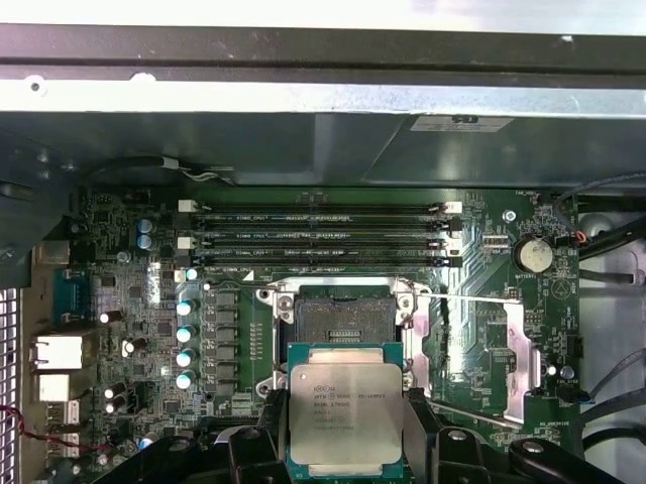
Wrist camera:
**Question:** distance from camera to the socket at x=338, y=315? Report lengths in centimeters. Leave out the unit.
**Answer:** 23.4

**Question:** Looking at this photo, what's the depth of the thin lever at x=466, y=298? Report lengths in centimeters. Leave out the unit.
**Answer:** 24.0

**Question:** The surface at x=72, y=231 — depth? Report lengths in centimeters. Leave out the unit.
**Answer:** 22.7

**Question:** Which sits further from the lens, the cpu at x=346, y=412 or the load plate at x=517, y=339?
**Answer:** load plate

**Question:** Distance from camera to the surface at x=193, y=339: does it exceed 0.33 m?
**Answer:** no

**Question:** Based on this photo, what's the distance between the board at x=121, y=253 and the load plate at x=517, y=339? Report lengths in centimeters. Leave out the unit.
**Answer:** 21.8

